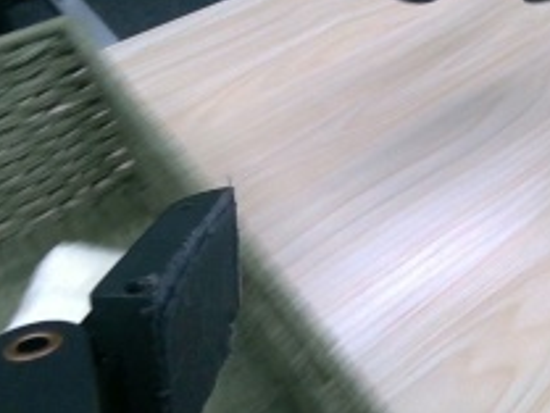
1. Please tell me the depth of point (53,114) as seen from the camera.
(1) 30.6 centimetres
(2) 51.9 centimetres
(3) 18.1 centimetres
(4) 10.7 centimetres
1
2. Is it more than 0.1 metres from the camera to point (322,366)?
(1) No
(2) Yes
2
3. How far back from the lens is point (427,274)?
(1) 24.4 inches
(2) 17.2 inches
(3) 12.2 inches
3
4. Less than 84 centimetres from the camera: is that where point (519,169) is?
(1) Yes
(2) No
1
